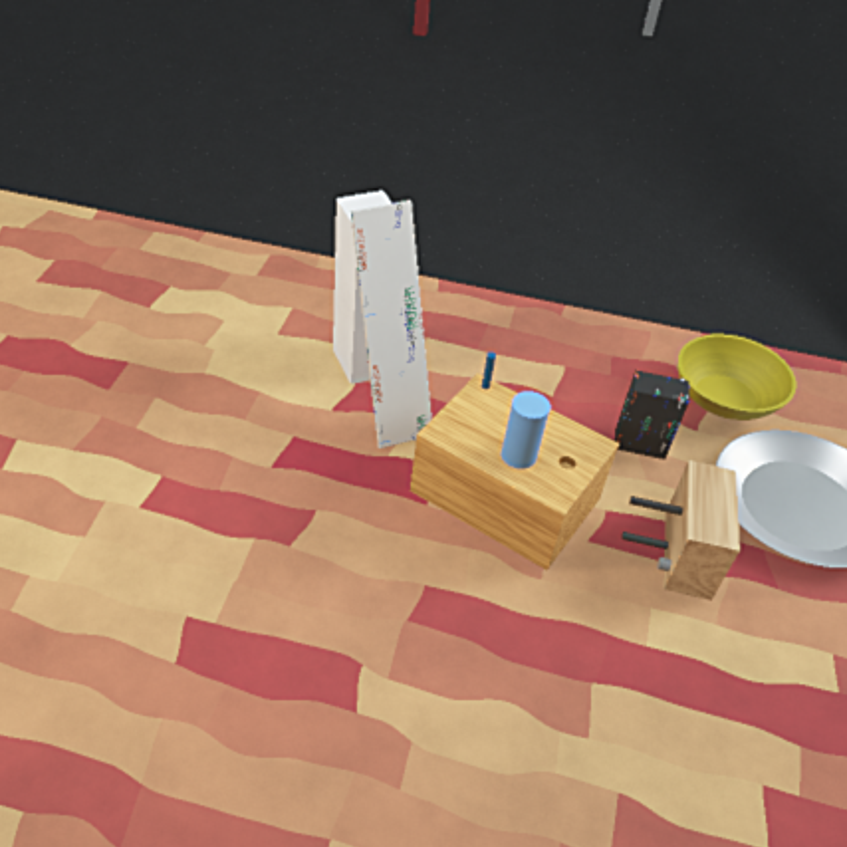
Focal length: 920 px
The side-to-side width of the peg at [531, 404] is 2.7 cm.
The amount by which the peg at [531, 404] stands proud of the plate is 5.5 cm.
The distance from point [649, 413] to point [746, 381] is 16.0 cm.
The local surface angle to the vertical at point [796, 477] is 90°.
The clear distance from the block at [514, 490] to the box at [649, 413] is 6.0 cm.
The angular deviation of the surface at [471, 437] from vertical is 90°.
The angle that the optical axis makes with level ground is 45°.
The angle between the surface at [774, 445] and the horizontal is 28°.
